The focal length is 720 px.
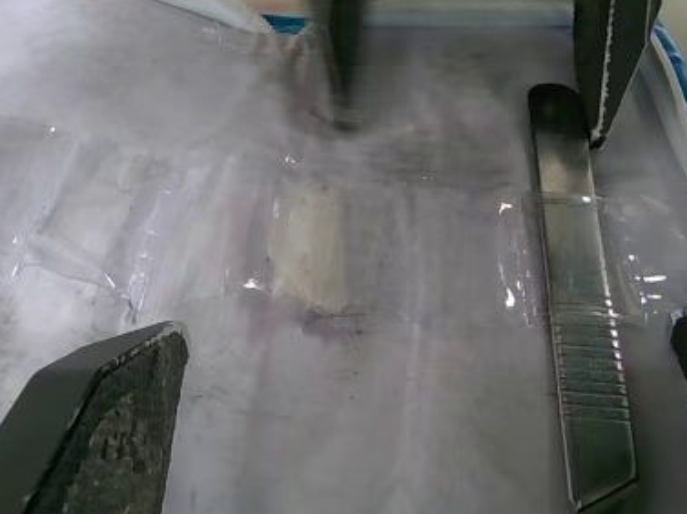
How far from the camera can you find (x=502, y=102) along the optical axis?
13.5 cm

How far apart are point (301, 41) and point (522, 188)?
0.06 meters

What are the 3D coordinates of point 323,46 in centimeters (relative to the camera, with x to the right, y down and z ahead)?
(-0.4, -4.0, 13.8)

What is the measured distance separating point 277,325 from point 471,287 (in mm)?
29

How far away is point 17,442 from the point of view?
0.217 ft

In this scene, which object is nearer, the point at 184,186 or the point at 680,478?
the point at 680,478

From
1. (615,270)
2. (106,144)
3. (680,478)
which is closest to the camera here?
(680,478)

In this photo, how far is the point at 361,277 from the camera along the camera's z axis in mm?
107

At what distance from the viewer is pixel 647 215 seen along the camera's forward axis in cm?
11.4

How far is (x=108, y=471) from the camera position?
73 mm

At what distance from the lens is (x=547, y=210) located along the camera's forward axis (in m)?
0.12

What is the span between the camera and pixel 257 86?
0.14 metres

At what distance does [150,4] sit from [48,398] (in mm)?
113

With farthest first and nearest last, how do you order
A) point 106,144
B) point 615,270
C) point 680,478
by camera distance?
point 106,144 → point 615,270 → point 680,478

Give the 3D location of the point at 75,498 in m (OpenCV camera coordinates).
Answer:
(-0.024, 0.022, 0.066)

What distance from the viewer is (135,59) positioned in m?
0.15

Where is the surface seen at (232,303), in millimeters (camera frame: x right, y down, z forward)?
(-16, 7, 106)

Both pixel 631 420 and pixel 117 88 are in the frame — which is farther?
pixel 117 88

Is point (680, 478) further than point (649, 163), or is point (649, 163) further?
point (649, 163)

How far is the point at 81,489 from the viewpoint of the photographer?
0.07 metres

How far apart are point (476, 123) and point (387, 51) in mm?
28

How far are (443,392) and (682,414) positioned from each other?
3.2 cm

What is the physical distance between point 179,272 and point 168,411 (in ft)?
0.08
